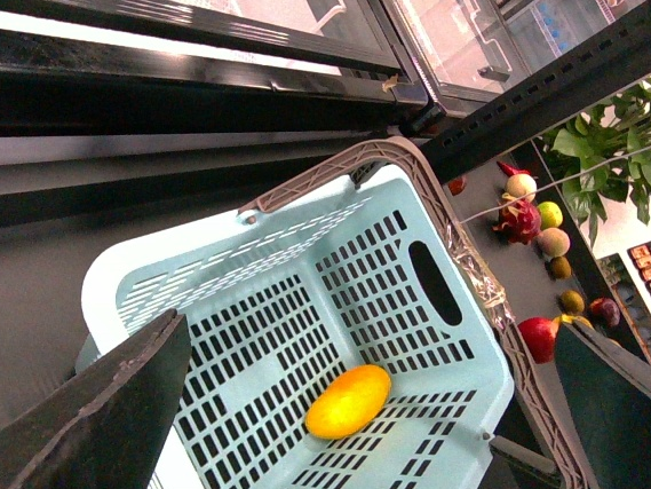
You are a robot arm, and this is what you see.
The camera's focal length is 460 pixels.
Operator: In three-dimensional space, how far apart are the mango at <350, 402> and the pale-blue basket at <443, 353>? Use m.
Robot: 0.126 metres
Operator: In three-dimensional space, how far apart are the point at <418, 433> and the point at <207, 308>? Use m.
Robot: 0.258 metres
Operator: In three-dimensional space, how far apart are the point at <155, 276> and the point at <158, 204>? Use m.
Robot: 0.251 metres
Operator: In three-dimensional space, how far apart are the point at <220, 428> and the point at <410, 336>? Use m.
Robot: 0.247 metres
